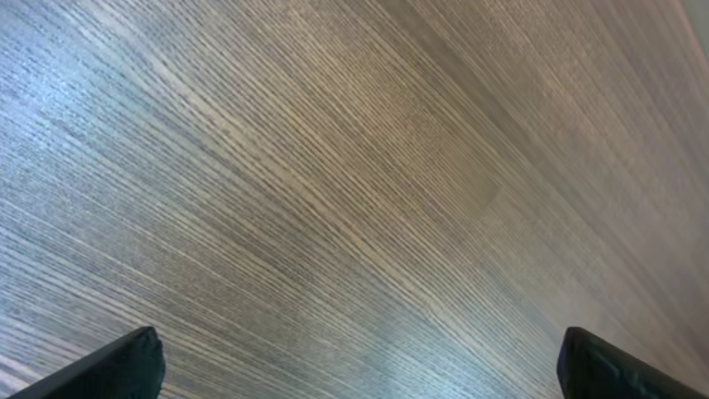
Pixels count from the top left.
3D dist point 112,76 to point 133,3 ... 3.4 cm
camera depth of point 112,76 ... 17.8 cm
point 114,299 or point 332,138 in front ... point 114,299
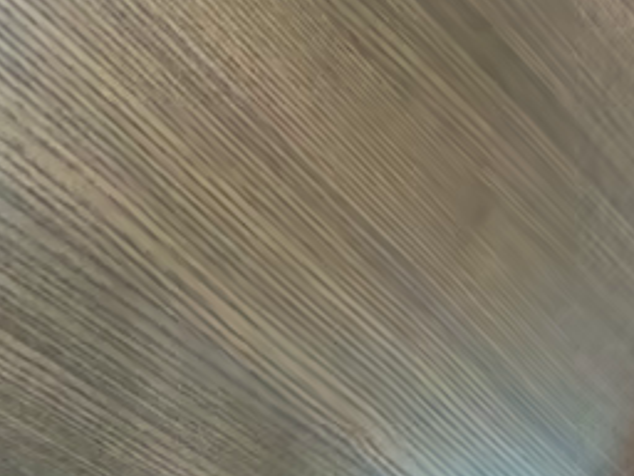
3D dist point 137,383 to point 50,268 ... 4.0 cm
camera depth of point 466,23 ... 27.8 cm
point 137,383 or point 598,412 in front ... point 137,383
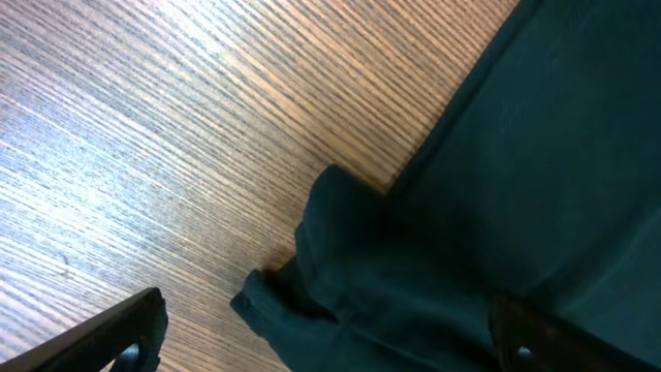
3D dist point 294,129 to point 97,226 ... 9.1 cm
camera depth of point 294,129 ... 13.1 cm
